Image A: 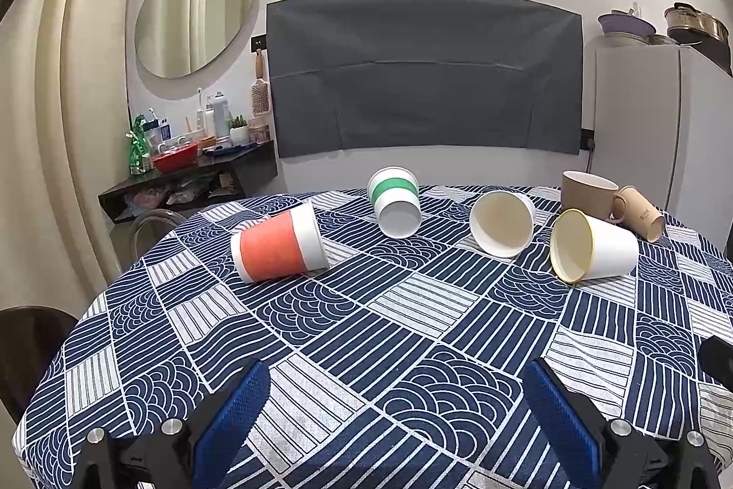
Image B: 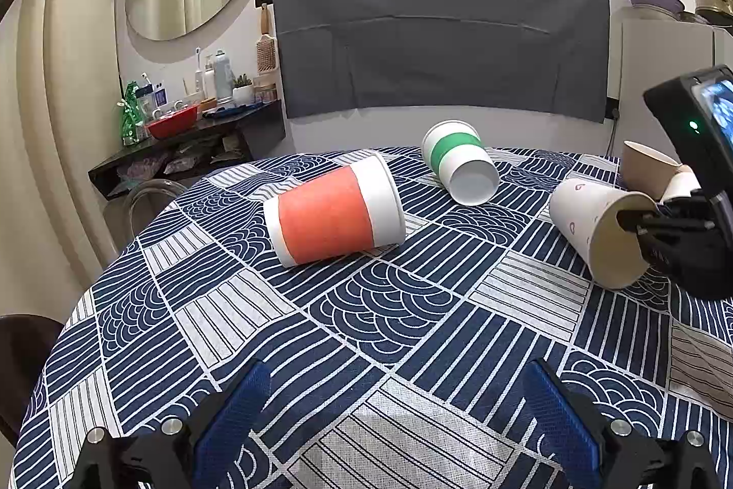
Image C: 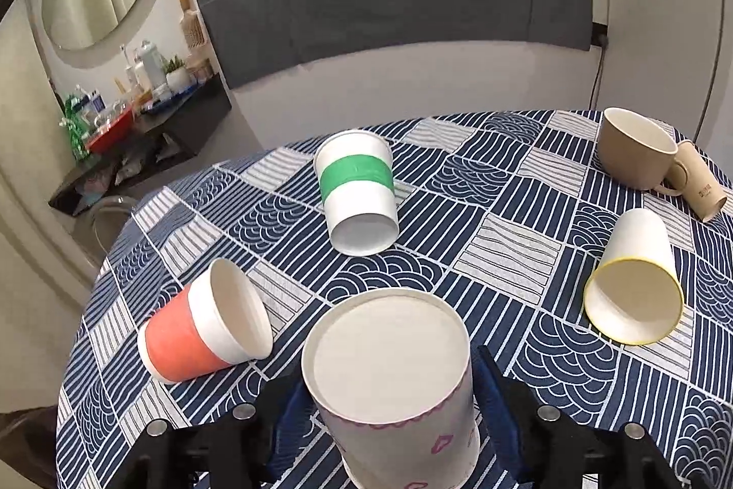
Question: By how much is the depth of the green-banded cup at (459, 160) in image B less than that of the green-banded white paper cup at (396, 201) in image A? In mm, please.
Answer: 80

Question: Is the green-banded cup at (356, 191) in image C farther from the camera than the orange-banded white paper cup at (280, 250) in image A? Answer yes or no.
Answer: no

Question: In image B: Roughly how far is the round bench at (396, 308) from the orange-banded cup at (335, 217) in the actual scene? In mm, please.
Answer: 71

